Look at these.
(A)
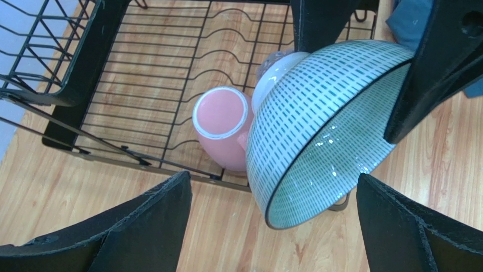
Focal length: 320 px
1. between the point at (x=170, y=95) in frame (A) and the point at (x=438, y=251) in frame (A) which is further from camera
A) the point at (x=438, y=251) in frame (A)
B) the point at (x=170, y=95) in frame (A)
B
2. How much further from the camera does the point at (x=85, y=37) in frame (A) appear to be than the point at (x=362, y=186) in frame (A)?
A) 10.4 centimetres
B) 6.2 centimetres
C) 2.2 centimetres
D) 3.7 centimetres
A
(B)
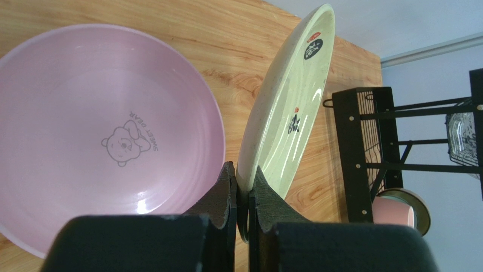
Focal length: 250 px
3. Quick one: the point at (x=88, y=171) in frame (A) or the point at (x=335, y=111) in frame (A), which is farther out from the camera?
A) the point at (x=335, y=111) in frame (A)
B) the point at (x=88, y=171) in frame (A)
B
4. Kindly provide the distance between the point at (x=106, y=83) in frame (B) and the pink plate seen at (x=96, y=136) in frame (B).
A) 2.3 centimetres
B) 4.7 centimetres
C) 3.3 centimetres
B
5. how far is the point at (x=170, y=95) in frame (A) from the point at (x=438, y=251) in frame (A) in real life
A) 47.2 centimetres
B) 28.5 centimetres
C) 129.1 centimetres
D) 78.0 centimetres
A
